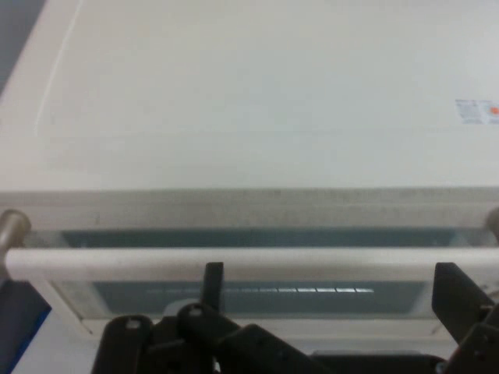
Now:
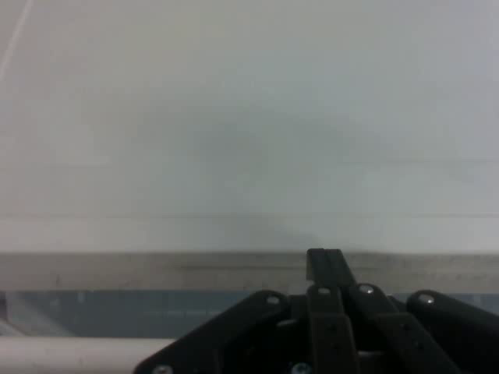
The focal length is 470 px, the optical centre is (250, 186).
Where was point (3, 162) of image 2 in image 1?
[58, 131]
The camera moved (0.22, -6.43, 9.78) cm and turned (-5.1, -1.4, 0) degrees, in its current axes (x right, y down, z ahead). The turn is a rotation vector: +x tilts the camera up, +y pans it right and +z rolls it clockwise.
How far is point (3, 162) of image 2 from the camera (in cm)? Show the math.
Match in image 1: (58, 131)
Lens distortion: small
Corrected for the turn = (58, 131) rotated by (5.1, 1.4, 0) degrees = (69, 89)
Disparity in y = 89 - 162 = -73 px
Pixels from centre = 89 - 186 = -97 px
Depth = (focal length * move down - pixels from centre * move ahead) / disparity = (470 * (-6.43) - (-97) * 9.78) / (-73) = (-3022.1 - (-948.66)) / (-73) = -2073.44 / (-73) = 28.4 cm
